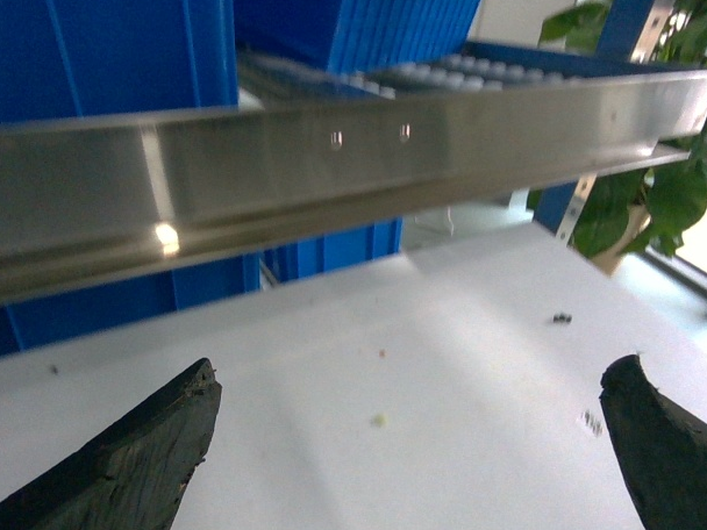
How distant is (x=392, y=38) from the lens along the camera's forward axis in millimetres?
668

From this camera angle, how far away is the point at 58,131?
24.4cm

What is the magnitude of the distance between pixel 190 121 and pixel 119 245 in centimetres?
9.6

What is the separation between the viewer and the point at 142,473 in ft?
0.247

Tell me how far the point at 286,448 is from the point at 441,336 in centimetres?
16.3

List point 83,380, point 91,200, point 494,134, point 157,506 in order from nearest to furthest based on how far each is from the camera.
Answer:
point 157,506 → point 91,200 → point 83,380 → point 494,134

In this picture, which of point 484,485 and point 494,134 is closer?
point 484,485

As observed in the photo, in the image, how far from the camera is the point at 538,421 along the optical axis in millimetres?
339

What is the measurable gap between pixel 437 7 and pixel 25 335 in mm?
739

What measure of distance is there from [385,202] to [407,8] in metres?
0.415

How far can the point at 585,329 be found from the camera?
0.423 meters

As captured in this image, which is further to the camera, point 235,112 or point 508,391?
point 508,391

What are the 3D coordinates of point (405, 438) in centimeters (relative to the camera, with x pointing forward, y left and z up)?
(31.9, -3.6, -11.9)

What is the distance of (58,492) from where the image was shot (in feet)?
0.209

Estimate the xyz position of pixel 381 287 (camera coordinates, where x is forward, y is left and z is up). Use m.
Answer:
(0.445, -0.027, -0.021)

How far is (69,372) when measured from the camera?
34.3 cm

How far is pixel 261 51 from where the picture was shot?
595 mm

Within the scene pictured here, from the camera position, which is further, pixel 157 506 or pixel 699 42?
pixel 699 42

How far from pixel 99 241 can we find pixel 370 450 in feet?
0.717

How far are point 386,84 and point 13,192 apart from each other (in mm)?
507

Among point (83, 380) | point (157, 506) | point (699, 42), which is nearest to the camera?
point (157, 506)

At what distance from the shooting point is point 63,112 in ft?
0.882

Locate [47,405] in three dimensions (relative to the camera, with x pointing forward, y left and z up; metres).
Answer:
(0.321, 0.207, -0.095)
